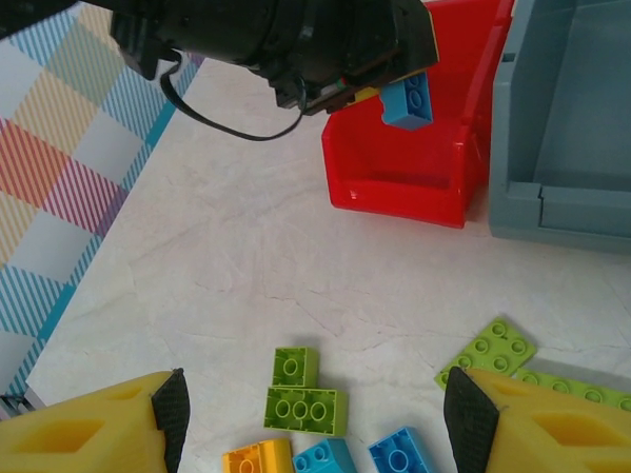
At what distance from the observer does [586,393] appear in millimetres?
236

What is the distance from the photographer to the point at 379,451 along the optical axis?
280 mm

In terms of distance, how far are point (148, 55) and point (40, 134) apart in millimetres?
506

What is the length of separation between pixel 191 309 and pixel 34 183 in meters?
0.324

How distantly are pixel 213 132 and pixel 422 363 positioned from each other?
420 mm

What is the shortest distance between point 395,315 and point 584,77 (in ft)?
0.802

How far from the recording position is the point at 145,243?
54.4 cm

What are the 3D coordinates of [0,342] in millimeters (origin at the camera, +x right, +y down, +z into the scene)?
(-445, 150, 572)

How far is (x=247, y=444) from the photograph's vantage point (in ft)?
1.153

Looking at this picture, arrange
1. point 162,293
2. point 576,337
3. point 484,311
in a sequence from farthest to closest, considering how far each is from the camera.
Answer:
point 162,293, point 484,311, point 576,337

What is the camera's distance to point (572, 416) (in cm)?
6.9

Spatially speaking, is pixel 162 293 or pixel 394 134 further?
pixel 162 293

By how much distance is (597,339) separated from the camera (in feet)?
0.856

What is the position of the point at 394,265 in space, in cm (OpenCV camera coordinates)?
(6.7, 2.5, 35.2)

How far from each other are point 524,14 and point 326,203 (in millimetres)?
229

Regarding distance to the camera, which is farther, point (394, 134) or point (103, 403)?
point (394, 134)

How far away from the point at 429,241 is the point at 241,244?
20.6 cm

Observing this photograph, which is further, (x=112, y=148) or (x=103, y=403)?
(x=112, y=148)

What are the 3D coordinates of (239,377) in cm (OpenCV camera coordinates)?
(-7.1, 13.1, 38.4)

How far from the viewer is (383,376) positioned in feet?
1.043

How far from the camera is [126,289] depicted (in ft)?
1.722

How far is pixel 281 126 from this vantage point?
0.504 metres

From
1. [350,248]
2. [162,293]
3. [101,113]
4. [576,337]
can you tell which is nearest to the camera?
[576,337]
